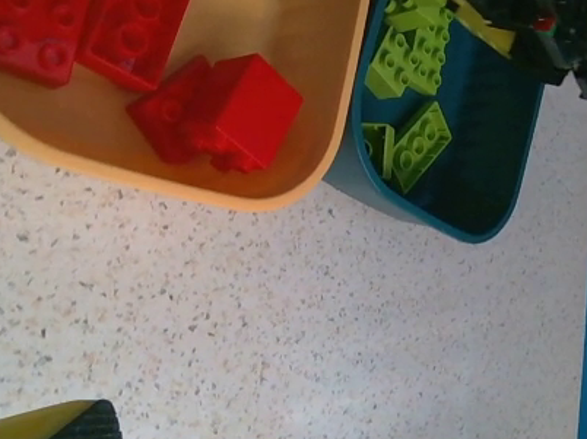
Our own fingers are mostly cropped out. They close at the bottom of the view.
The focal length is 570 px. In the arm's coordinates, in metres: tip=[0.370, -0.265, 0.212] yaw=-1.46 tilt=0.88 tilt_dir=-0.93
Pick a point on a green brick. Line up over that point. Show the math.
Green brick: at (425, 137)
Where the gripper would land: (7, 284)
Gap right in the image ≈ 0.249 m
Gap up in the image ≈ 0.072 m
Image right, in the arm's axes = (cos(yaw), sin(yaw)) = (cos(-1.46), sin(-1.46)) = (0.111, -0.994)
Image up, in the arm's axes = (-sin(yaw), cos(yaw)) = (0.994, 0.111)
Move = gap right × image right + gap up × image up = 0.249 × (0.111, -0.994) + 0.072 × (0.994, 0.111) = (0.099, -0.240) m
Goal = tip + move = (0.370, -0.265) + (0.099, -0.240) = (0.469, -0.505) m
Distance to move = √(0.099² + (-0.240)²) = 0.260 m
Already lined up (within 0.02 m)? 0.260 ≥ 0.02, so no
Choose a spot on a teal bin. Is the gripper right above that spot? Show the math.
Teal bin: at (465, 196)
Where the gripper would land: (7, 284)
Gap right in the image ≈ 0.278 m
Gap up in the image ≈ 0.032 m
Image right, in the arm's axes = (cos(yaw), sin(yaw)) = (cos(-1.46), sin(-1.46)) = (0.111, -0.994)
Image up, in the arm's axes = (-sin(yaw), cos(yaw)) = (0.994, 0.111)
Move = gap right × image right + gap up × image up = 0.278 × (0.111, -0.994) + 0.032 × (0.994, 0.111) = (0.063, -0.273) m
Goal = tip + move = (0.370, -0.265) + (0.063, -0.273) = (0.433, -0.538) m
Distance to move = √(0.063² + (-0.273)²) = 0.280 m
Lined up (within 0.02 m)? 0.280 ≥ 0.02, so no
